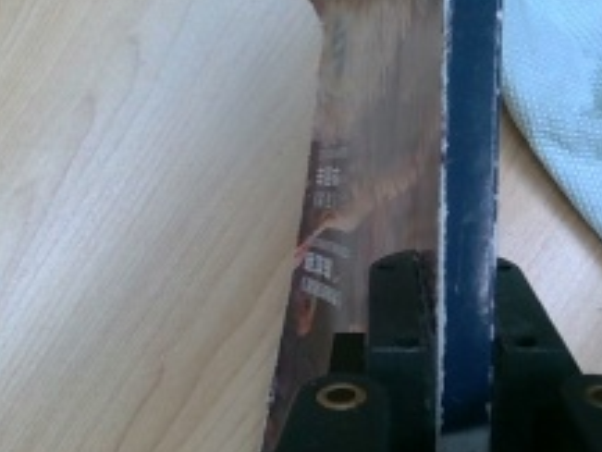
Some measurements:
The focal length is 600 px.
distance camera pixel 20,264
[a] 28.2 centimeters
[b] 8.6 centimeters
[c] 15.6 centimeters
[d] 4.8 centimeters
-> a
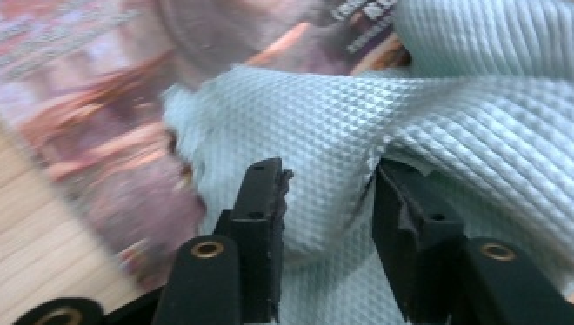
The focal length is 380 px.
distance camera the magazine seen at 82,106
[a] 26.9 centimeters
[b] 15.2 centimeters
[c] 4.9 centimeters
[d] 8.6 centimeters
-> b
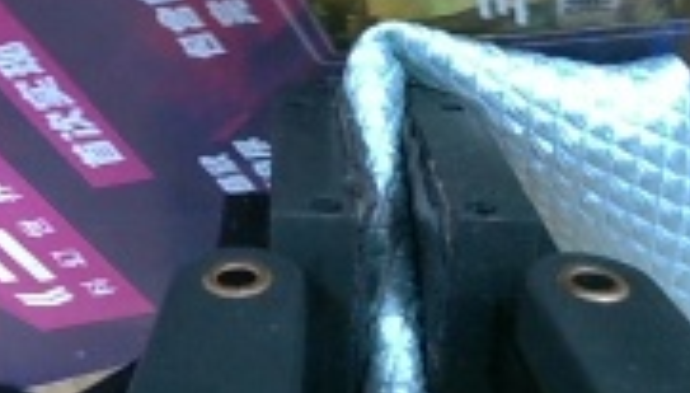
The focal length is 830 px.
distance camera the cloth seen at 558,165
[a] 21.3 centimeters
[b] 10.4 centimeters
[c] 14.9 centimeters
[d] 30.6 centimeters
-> b
